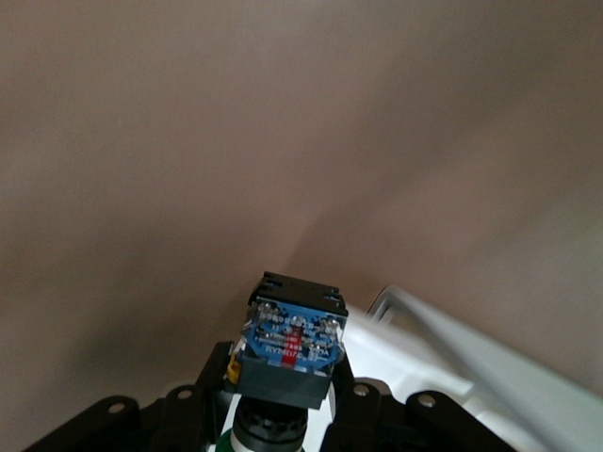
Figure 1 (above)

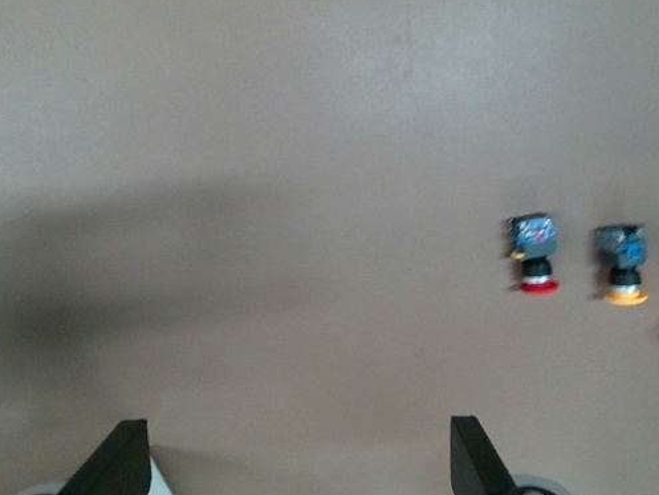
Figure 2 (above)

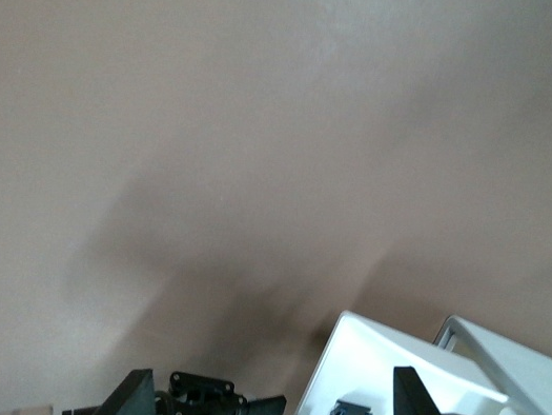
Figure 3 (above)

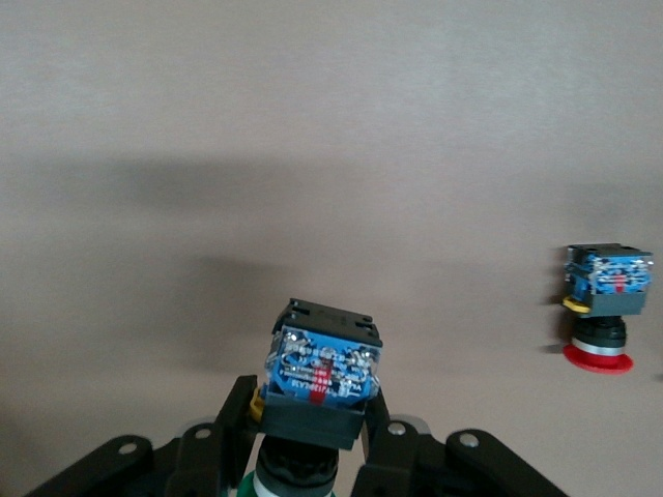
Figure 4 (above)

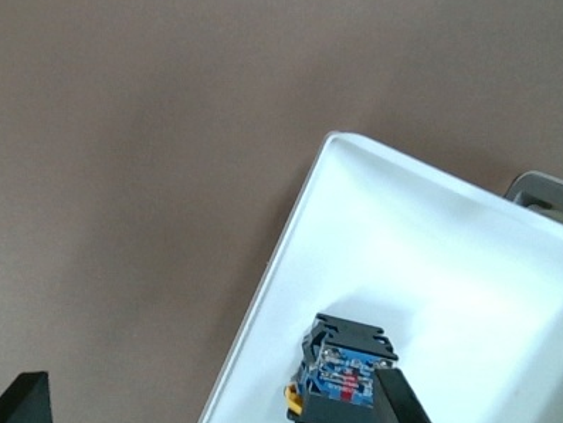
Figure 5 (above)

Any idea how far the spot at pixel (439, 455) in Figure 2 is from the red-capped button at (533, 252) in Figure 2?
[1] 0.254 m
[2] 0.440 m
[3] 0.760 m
[1]
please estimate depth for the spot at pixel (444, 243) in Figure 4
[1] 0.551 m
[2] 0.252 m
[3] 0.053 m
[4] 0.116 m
[2]
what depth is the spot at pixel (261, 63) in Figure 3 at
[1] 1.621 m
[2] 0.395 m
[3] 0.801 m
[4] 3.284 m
[2]
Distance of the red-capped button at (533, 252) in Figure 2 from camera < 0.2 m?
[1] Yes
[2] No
[2]
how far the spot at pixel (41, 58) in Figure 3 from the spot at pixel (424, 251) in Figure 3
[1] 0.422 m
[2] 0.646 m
[1]
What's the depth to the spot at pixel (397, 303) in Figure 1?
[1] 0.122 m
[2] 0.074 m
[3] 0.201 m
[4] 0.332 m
[4]
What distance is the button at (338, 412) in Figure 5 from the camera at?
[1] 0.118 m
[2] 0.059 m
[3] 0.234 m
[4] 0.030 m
[3]
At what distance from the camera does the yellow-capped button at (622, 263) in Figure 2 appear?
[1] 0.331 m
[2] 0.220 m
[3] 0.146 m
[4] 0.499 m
[4]
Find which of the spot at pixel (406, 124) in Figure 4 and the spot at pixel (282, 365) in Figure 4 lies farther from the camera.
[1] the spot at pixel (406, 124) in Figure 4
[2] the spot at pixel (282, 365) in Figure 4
[1]
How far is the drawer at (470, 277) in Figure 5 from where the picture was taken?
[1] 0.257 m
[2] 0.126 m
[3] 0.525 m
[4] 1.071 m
[1]
